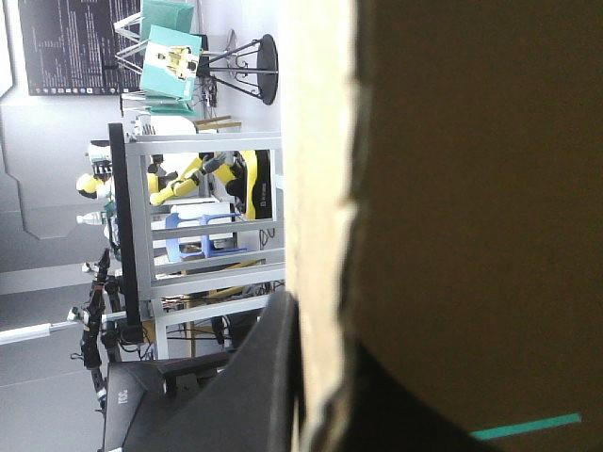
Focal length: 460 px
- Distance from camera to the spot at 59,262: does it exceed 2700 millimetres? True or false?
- true
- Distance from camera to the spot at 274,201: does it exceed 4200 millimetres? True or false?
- false
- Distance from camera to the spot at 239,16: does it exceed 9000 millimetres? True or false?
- false
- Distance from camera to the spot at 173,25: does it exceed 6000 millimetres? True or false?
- false
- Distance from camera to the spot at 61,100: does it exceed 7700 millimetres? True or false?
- false
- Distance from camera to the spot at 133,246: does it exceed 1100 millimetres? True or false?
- true
